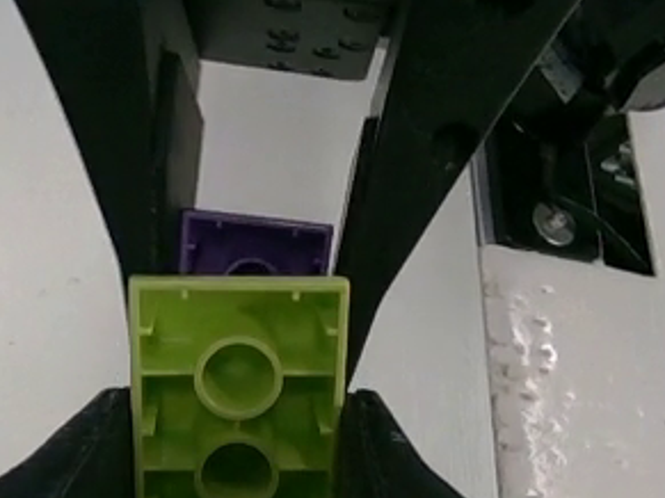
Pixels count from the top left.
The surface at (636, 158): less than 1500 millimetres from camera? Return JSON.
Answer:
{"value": true}
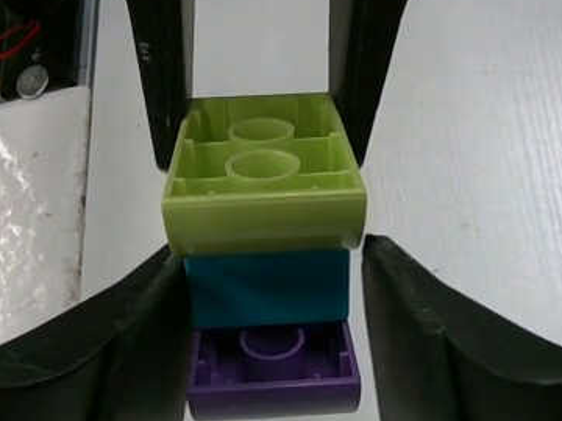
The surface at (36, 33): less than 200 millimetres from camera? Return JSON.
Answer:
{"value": false}
